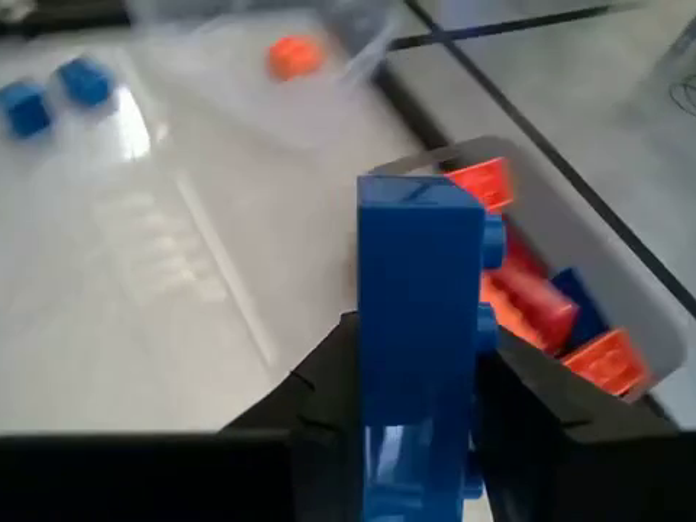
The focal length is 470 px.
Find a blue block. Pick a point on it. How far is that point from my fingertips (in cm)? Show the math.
Where the fingertips would meet: pixel (406, 338), depth: about 10.9 cm
Blue block: pixel (431, 238), depth: about 7.5 cm
Ahead = object depth - fingertip depth = 7.5 - 10.9 = -3.4 cm
Right of the fingertips: about 0.1 cm
Down from the fingertips: about -2.2 cm
Distance = sqrt(ahead^2 + right^2 + down^2) = sqrt((-3.4)^2 + 0.1^2 + (-2.2)^2) = 4.1 cm
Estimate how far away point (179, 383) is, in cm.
28.9
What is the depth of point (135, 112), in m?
0.40
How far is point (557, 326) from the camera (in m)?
0.30
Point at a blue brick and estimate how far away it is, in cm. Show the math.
Location: (83, 74)
Edges: (65, 92), (108, 71)
Size in pixels = sqrt((108 - 65)^2 + (92 - 71)^2) = 48 px
Real size: about 3.8 cm
Distance from the camera = focal length * real size / size in pixels = 470 * 3.8 / 48 = 37.2 cm
